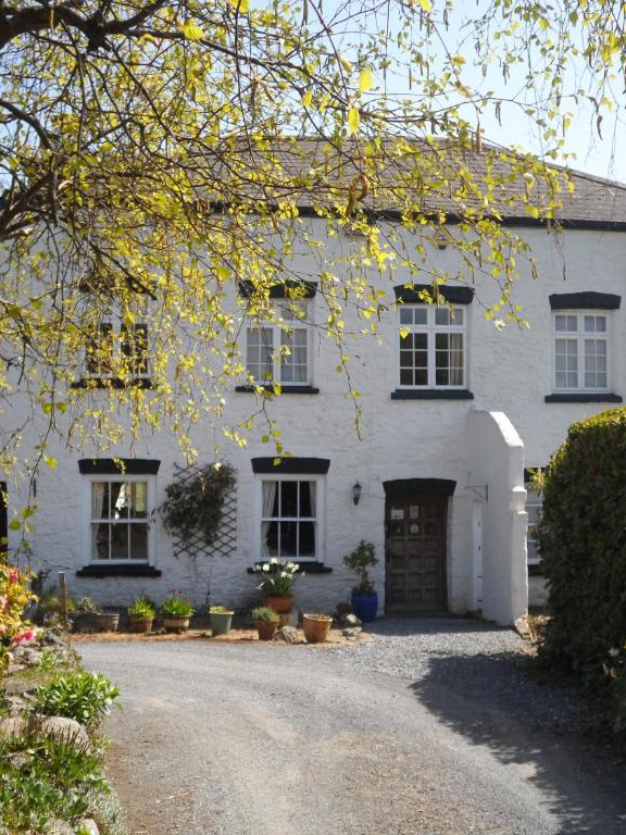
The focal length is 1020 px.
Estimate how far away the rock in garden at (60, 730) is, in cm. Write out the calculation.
Edges: (36, 722), (89, 738)
Actual size ≈ 34.7 cm
Apparent size = sqrt((89 - 36)^2 + (738 - 722)^2) = 55 px
Distance = focal length * actual size / apparent size = 1020 * 34.7 / 55 = 643.5 cm
